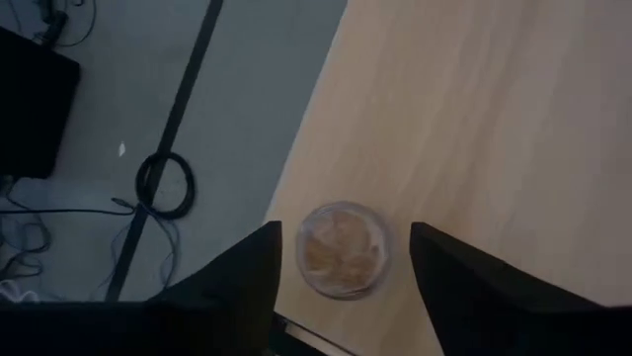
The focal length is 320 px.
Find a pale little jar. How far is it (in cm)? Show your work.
Position in the image: (341, 250)
Opposite edges: (343, 202), (343, 300)
Span in the image = 300 - 202 = 98 px
Actual span ~ 5.2 cm
Depth = focal length * actual span / span in the image = 320 * 5.2 / 98 = 17.0 cm
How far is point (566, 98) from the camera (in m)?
0.150
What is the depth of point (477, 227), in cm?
15.6
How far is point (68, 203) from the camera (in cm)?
148.1
